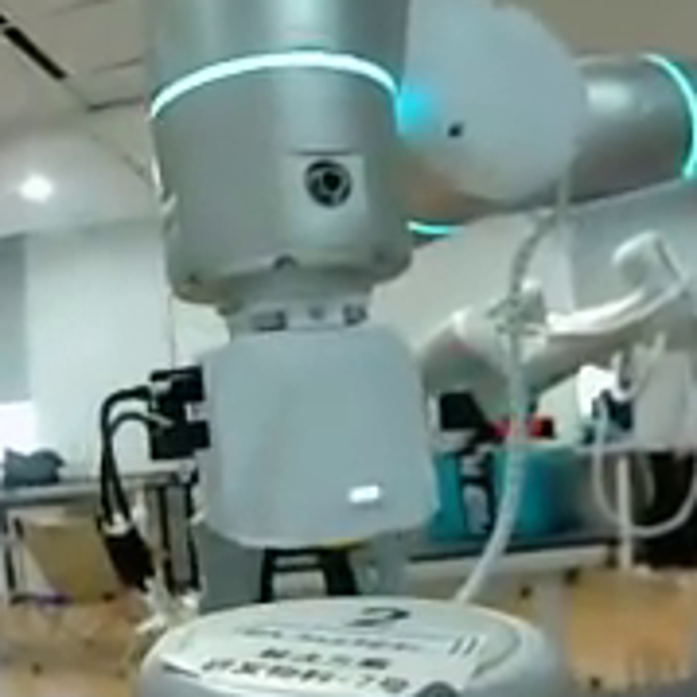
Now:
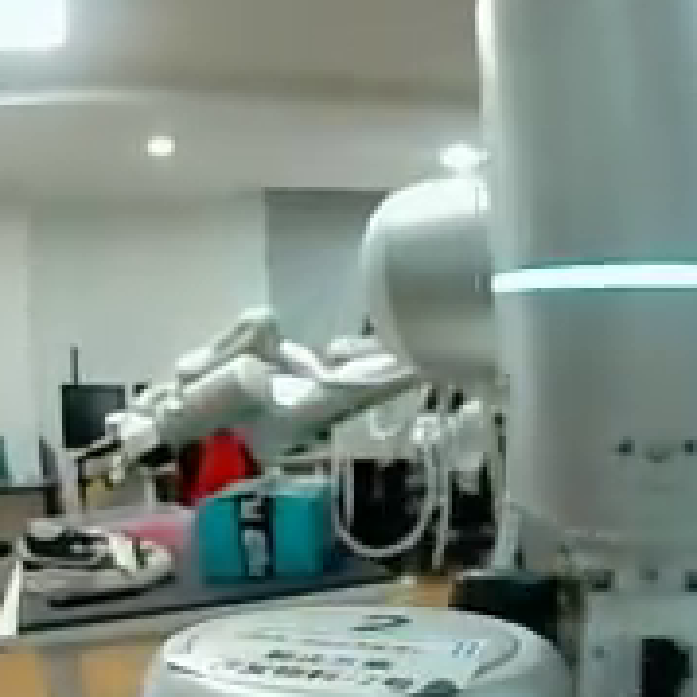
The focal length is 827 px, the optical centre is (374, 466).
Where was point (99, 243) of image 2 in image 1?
hidden
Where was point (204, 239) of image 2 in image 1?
[501, 229]
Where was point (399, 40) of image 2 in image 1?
[658, 11]
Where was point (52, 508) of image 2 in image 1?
hidden
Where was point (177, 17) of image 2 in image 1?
hidden
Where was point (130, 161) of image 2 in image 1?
hidden
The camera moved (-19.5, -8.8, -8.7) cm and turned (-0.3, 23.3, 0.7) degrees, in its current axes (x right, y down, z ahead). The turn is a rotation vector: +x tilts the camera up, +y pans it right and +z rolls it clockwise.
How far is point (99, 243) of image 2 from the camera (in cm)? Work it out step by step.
Same point in image 1: hidden, so can't triangulate
Estimated depth ≈ 474.5 cm
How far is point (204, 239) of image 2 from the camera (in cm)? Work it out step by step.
Same point in image 1: (501, 229)
Lens distortion: too large to triangulate
Estimated depth ≈ 499.5 cm
